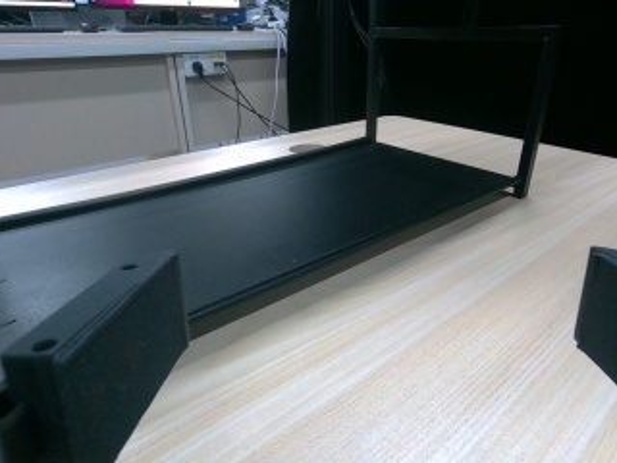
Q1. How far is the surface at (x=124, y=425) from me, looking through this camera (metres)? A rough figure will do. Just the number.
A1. 0.08

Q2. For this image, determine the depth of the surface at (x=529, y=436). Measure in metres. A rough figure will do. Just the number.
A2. 0.16

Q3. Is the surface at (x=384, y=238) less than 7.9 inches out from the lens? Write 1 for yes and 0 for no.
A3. 0

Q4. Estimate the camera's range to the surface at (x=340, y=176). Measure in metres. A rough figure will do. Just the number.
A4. 0.42

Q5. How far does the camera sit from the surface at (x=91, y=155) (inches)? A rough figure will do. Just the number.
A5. 61

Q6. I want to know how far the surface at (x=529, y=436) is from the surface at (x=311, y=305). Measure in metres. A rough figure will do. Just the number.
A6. 0.13

